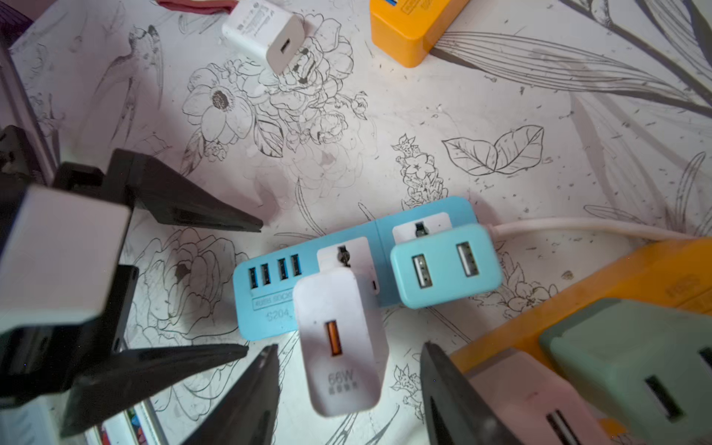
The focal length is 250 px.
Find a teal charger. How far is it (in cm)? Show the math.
Pixel: (446, 264)
Edges: (394, 273), (494, 248)
Apparent size = sqrt((494 - 394)^2 + (273 - 248)^2) = 103 px
Actual size ≈ 4.0 cm
Depth = focal length * actual size / apparent size = 250 * 4.0 / 103 = 9.7 cm
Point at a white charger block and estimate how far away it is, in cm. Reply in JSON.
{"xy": [265, 31], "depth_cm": 21.3}
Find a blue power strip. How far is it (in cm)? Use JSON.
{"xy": [265, 277], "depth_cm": 15.4}
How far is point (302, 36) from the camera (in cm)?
23.0
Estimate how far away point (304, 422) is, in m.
0.171
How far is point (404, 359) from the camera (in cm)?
16.5
